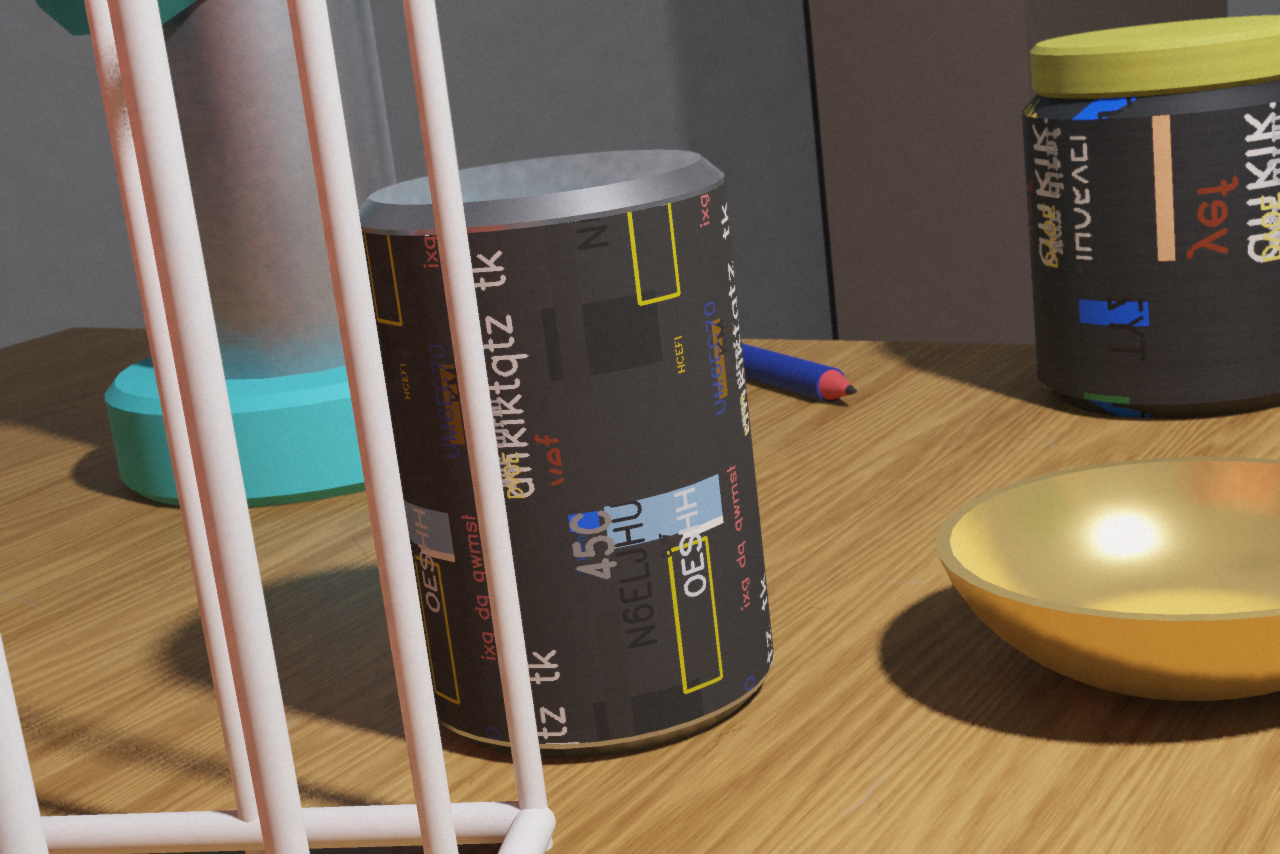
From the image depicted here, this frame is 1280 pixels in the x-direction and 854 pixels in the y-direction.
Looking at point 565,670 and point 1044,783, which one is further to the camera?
point 565,670

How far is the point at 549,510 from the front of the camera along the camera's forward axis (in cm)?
33.1

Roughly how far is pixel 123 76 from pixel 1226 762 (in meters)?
0.228

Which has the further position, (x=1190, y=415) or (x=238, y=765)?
(x=1190, y=415)

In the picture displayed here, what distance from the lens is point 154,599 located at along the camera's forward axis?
0.473 metres

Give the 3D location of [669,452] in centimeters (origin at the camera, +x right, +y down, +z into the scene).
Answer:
(0.6, 0.5, 33.4)

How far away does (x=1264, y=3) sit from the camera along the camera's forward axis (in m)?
4.095

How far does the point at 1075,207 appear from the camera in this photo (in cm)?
52.2

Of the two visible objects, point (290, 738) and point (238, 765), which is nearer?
point (238, 765)

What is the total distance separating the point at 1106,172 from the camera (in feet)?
1.678

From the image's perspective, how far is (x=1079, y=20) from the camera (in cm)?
199.6

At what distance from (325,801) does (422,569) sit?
4.8 centimetres

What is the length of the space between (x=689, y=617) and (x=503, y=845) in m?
0.064

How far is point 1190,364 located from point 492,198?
0.269 metres

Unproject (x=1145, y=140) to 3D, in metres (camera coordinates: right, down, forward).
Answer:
(0.143, -0.081, 0.503)

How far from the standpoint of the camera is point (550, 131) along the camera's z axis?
11.889 ft

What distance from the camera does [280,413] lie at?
1.764 feet
